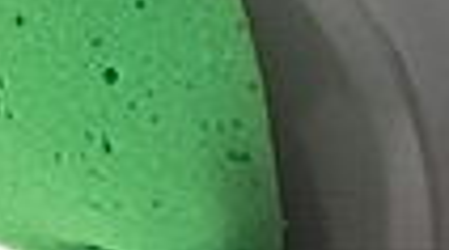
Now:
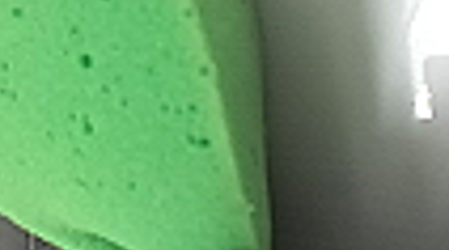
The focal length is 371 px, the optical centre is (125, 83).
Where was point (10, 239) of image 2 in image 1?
out of view
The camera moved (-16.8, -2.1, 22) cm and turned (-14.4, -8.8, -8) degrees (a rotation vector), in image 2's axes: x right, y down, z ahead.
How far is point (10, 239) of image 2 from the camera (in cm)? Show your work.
Same point in image 1: out of view, so can't triangulate
Depth ≈ 72.0 cm
